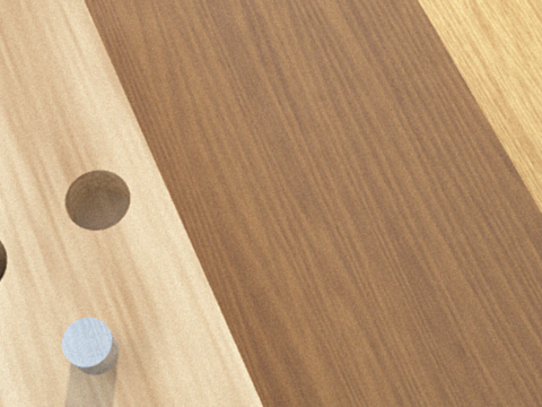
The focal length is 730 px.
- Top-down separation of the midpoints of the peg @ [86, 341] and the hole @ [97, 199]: 5 cm
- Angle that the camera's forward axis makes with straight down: 22 degrees
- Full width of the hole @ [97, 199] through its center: 2 cm
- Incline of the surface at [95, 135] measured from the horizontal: 0 degrees
